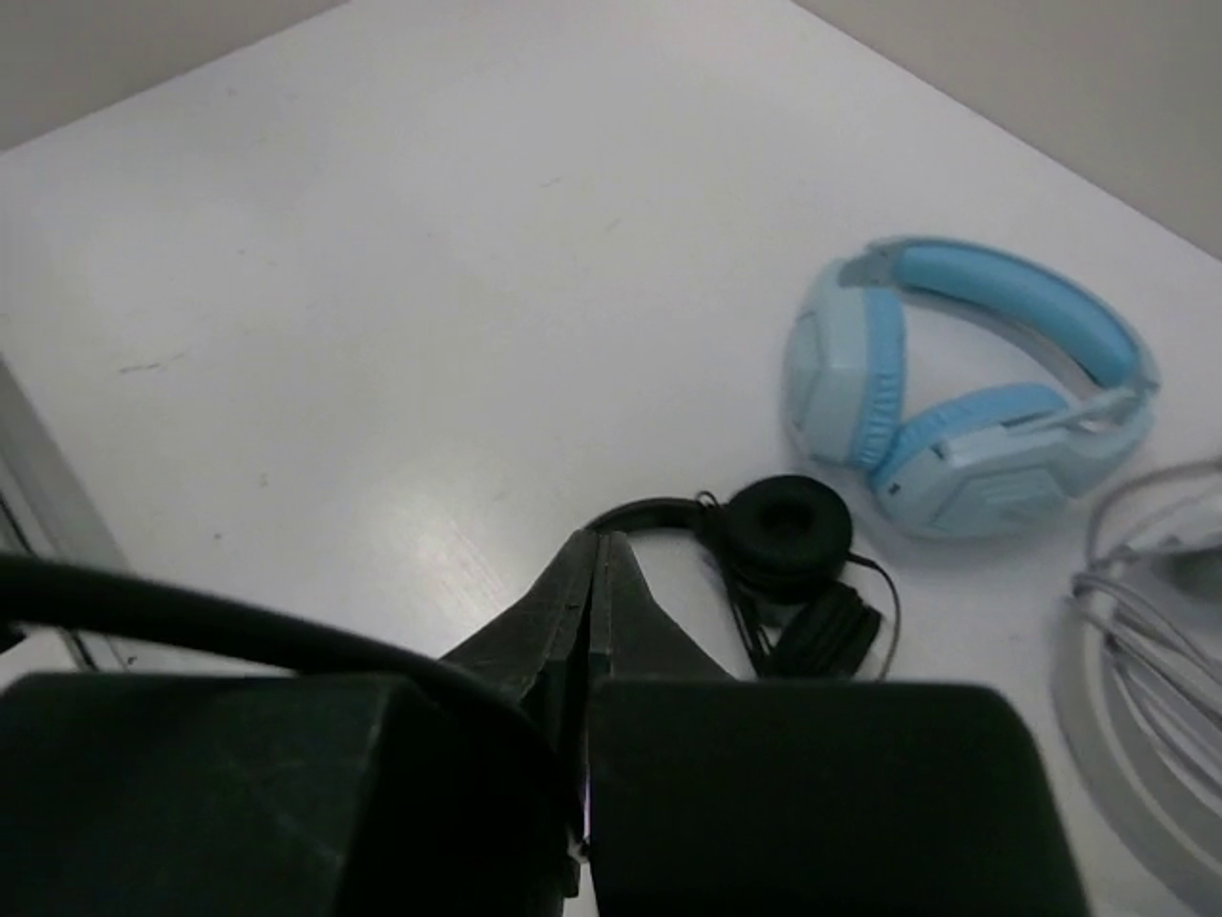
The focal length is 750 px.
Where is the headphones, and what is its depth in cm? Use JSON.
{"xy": [986, 463], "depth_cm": 35.9}
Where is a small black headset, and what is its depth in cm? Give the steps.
Location: (778, 543)
Edges: (731, 606), (831, 490)
Apparent span = √((831 - 731)² + (606 - 490)²) = 153 px
True span ≈ 8.0 cm
Depth = focal length · true span / apparent span = 750 · 8.0 / 153 = 39.2 cm
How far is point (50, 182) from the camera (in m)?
0.556
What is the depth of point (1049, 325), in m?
0.473
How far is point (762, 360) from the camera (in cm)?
49.1
